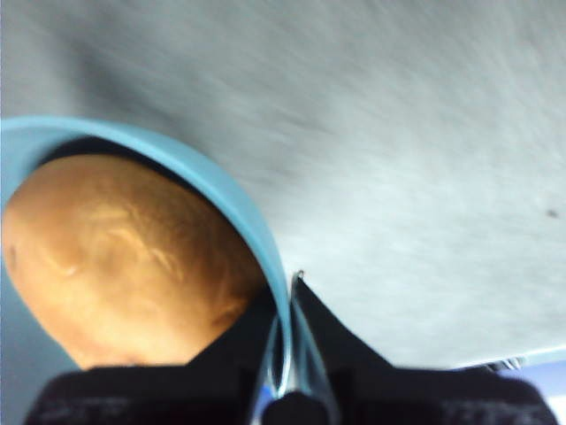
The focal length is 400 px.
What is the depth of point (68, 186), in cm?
10.7
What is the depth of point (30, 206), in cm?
10.7
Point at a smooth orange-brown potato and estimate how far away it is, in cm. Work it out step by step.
Pixel: (128, 267)
Opposite edges: (45, 330), (192, 192)
Span in the image = sqrt((192 - 45)^2 + (330 - 192)^2) = 202 px
Actual span ≈ 5.5 cm
Depth = focal length * actual span / span in the image = 400 * 5.5 / 202 = 10.9 cm
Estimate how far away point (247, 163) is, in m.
0.176
